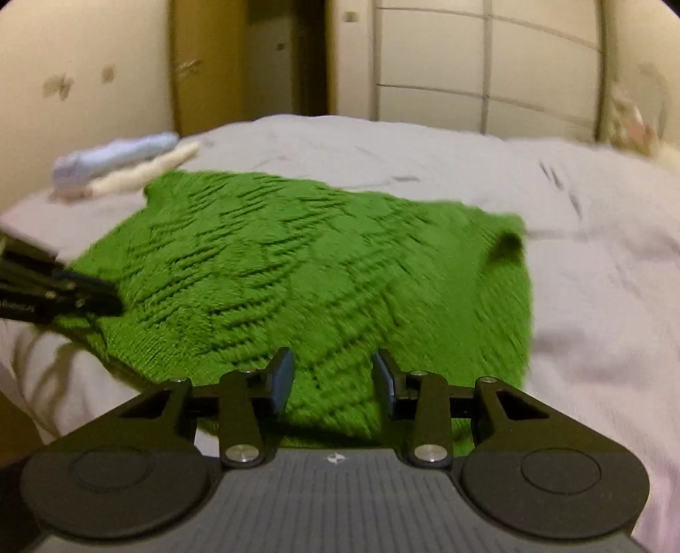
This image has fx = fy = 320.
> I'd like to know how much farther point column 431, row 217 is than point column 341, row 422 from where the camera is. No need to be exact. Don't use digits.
twelve centimetres
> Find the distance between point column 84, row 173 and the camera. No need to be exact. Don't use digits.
forty-three centimetres
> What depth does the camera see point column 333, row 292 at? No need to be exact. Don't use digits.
nineteen centimetres
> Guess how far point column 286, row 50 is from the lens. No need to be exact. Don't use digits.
two hundred fifty-four centimetres
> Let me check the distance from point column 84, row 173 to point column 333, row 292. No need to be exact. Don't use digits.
fifty-eight centimetres
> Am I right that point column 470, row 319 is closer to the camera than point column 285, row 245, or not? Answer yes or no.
yes
